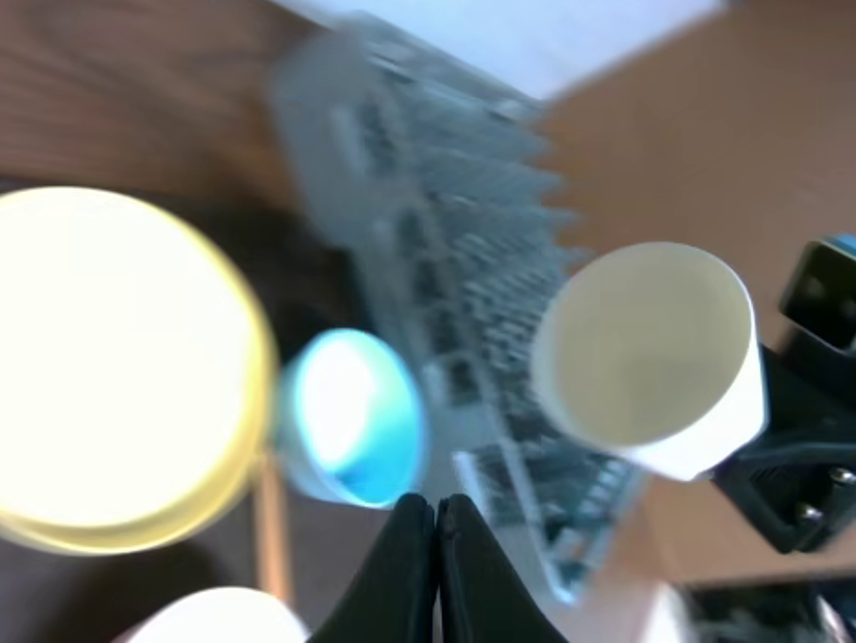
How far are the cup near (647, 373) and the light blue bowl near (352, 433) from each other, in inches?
11
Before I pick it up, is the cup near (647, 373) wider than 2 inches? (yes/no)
yes
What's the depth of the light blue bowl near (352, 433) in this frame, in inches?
17
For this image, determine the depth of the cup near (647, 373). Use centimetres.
21
